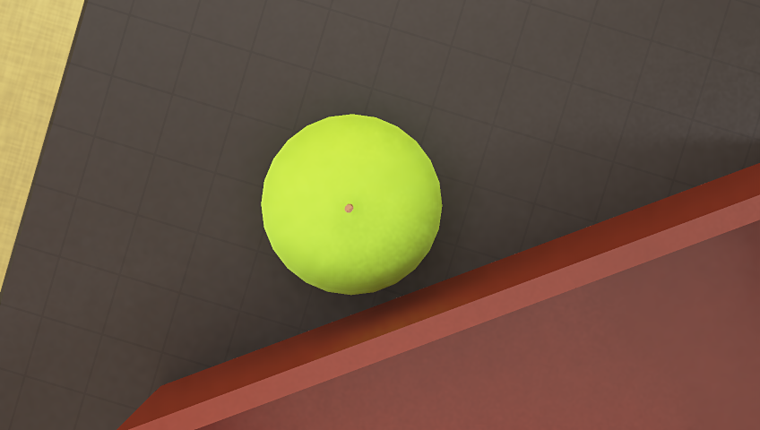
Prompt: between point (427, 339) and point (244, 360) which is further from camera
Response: point (244, 360)

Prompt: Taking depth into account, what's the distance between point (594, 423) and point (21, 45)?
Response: roughly 1.018 m

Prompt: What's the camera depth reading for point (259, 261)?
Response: roughly 0.396 m

